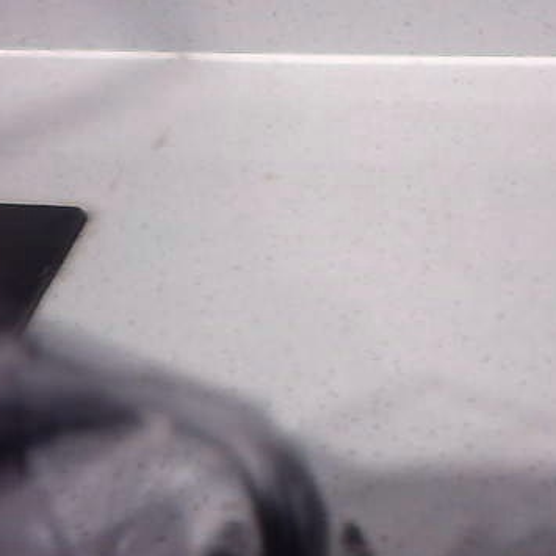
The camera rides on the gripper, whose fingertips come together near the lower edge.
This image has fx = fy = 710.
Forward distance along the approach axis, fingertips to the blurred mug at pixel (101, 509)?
Something like 1.6 inches.
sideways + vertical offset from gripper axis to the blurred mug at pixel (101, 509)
It's 1.9 inches left and 1.8 inches down in the gripper's frame.
